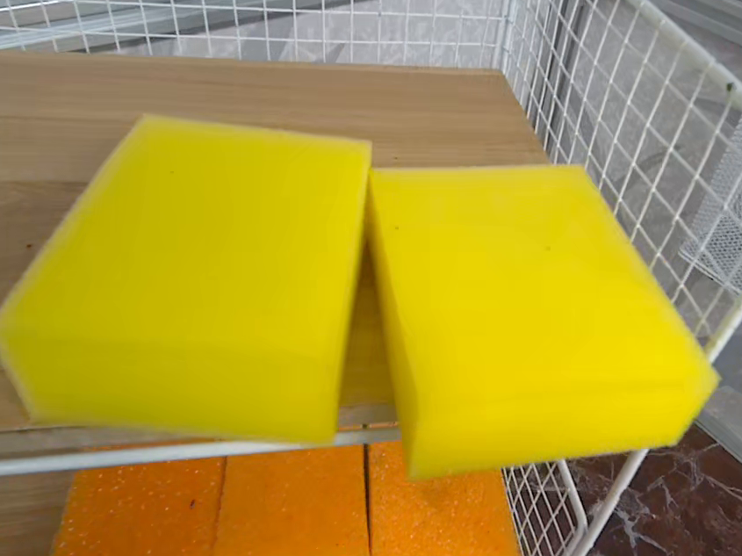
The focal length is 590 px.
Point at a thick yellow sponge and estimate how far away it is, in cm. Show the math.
Pixel: (176, 310)
Edges: (33, 262), (353, 297)
Apparent size = sqrt((353 - 33)^2 + (297 - 262)^2) = 322 px
Real size ≈ 7.2 cm
Depth = focal length * real size / apparent size = 590 * 7.2 / 322 = 13.2 cm
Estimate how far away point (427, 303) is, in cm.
14.2
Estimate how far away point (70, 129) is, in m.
0.220
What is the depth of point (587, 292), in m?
0.150
